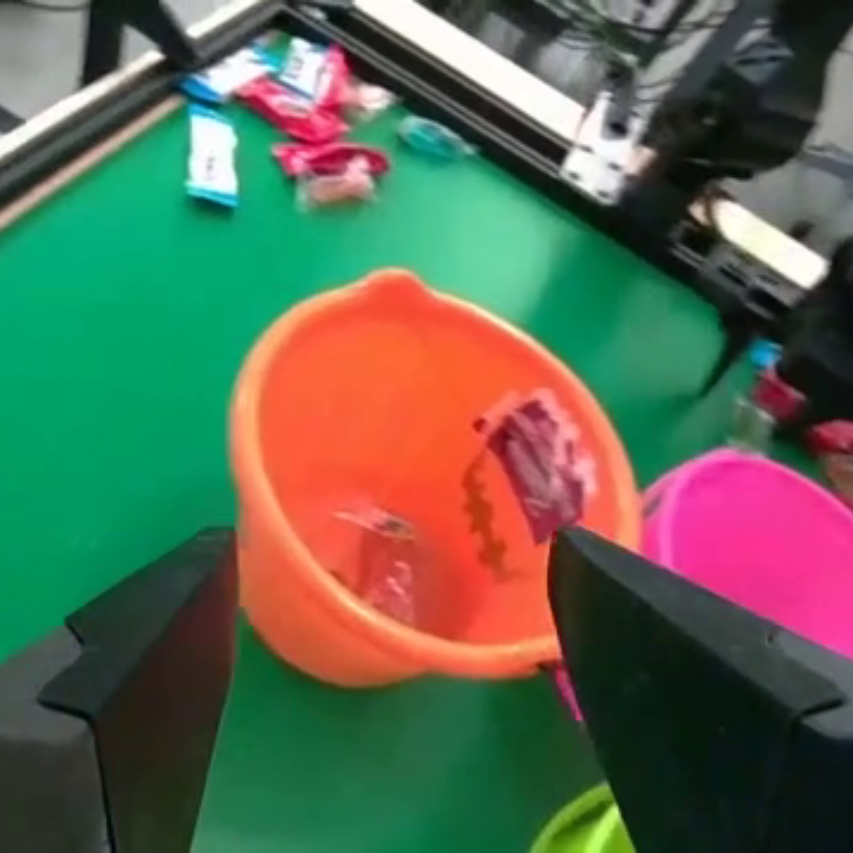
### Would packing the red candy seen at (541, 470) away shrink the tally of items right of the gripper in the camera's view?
yes

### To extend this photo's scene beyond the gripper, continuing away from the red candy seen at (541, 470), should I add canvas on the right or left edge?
left

